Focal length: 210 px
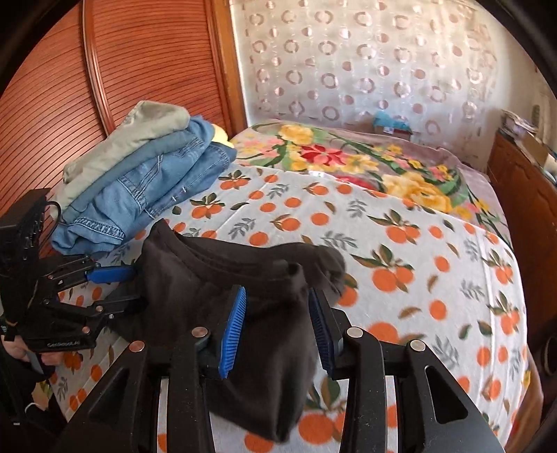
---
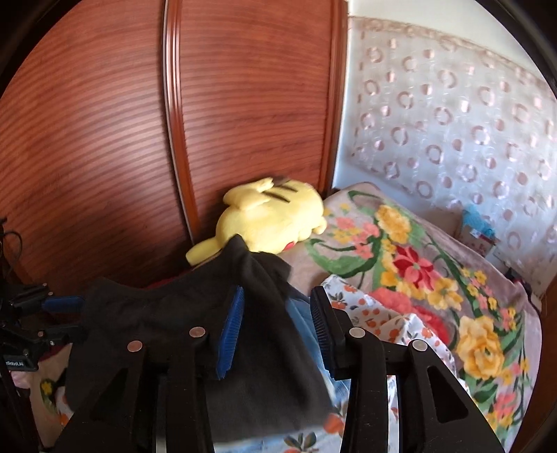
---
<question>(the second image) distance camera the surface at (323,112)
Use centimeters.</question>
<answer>85 centimeters.</answer>
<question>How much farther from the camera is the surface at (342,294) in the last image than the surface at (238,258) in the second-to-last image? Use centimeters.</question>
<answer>39 centimeters.</answer>
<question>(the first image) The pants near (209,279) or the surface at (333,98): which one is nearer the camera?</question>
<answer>The pants near (209,279).</answer>
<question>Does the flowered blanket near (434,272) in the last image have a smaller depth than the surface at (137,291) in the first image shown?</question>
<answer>No.</answer>
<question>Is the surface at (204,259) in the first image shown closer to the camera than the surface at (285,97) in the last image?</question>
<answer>Yes.</answer>
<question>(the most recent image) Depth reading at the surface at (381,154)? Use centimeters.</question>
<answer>159 centimeters.</answer>
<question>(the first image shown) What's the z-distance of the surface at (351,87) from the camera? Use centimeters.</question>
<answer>141 centimeters.</answer>
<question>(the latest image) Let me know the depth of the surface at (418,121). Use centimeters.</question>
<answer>119 centimeters.</answer>
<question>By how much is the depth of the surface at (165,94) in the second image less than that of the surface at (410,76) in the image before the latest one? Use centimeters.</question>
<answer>65 centimeters.</answer>
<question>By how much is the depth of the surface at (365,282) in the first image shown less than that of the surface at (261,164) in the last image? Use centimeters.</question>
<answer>61 centimeters.</answer>
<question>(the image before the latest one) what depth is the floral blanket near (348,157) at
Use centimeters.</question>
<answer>89 centimeters.</answer>
